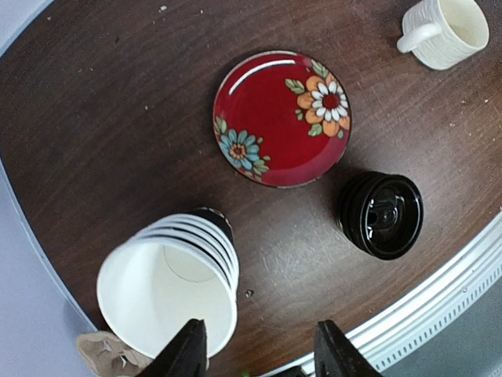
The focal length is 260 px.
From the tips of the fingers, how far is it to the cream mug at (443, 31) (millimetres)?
roughly 349 millimetres

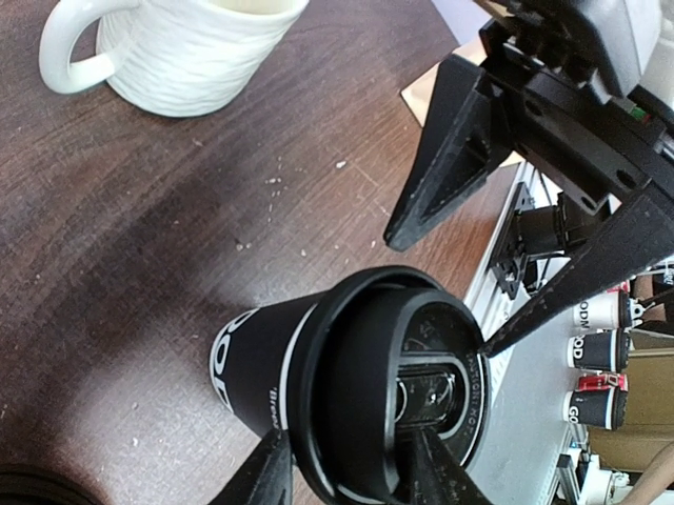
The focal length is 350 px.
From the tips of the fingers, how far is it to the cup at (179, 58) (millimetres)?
roughly 166 millimetres

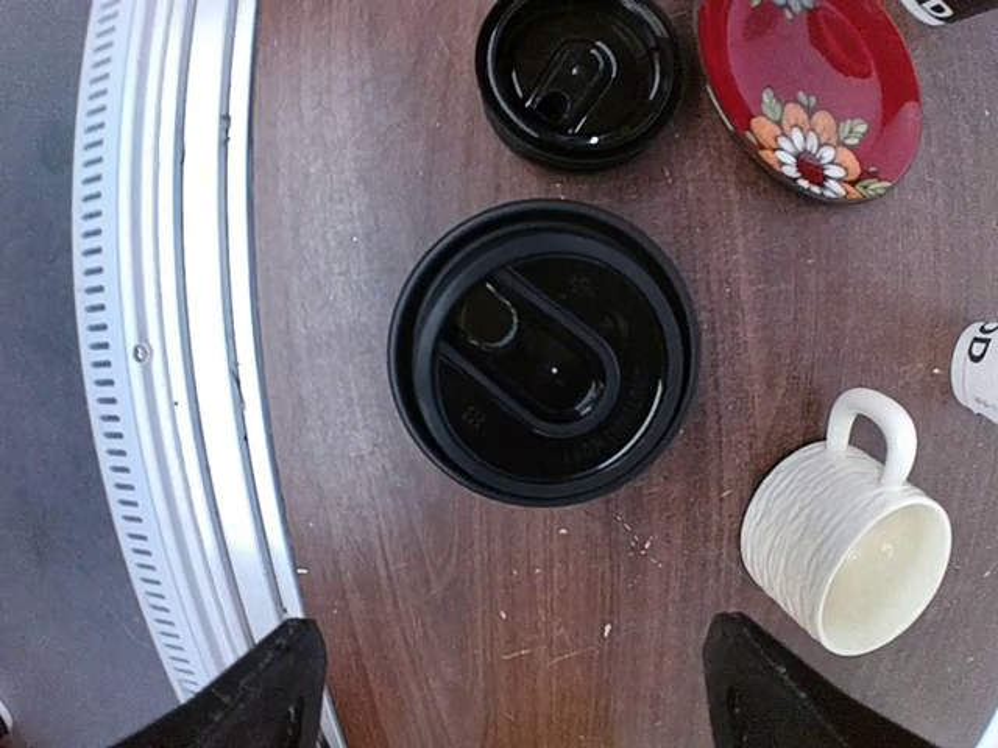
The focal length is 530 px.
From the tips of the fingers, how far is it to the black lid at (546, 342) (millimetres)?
roughly 75 millimetres

